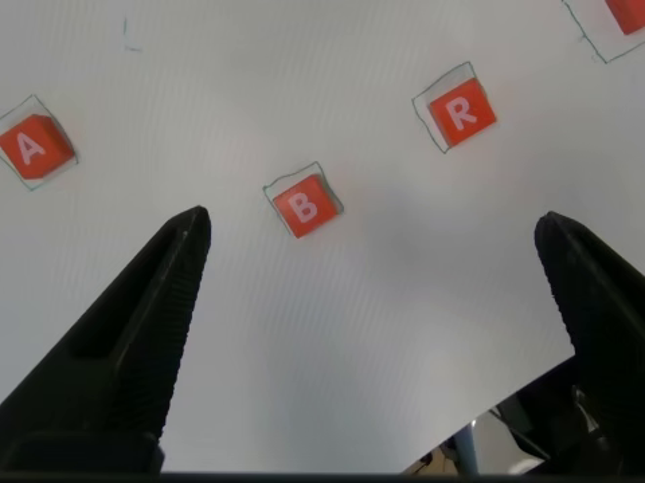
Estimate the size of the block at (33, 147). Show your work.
True size ≈ 3.4 cm
Opposite edges: (12, 162), (59, 131)
Apparent size = √((59 - 12)² + (162 - 131)²) = 56 px
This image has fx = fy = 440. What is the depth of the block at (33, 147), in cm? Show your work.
Depth = focal length · true size / apparent size = 440 · 3.4 / 56 = 26.7 cm
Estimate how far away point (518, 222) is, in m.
0.280
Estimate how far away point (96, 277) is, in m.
0.295
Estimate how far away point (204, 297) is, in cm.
29.5
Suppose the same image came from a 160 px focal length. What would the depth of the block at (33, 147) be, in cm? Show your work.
Depth = focal length · true size / apparent size = 160 · 3.4 / 56 = 9.7 cm
